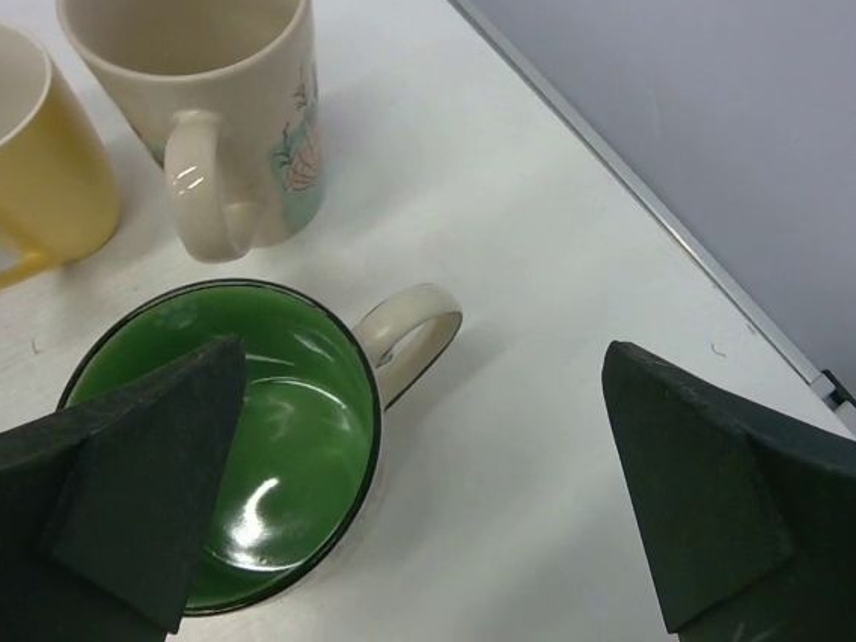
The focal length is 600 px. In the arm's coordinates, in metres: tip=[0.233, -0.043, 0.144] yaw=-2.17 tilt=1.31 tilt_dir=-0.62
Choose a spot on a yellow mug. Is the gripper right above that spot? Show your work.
Yellow mug: pixel (38, 195)
Where the gripper would land: (405, 451)
Offset right in the image ≈ -0.163 m
Offset up in the image ≈ 0.095 m
Image right, in the arm's axes = (cos(yaw), sin(yaw)) = (cos(-2.17), sin(-2.17)) = (-0.564, -0.826)
Image up, in the arm's axes = (-sin(yaw), cos(yaw)) = (0.826, -0.564)
Move = offset right × image right + offset up × image up = -0.163 × (-0.564, -0.826) + 0.095 × (0.826, -0.564) = (0.170, 0.081) m
Goal = tip + move = (0.233, -0.043) + (0.170, 0.081) = (0.403, 0.038) m
Distance to move = √(0.170² + 0.081²) = 0.188 m
Lined up (within 0.02 m)? 0.188 ≥ 0.02, so no
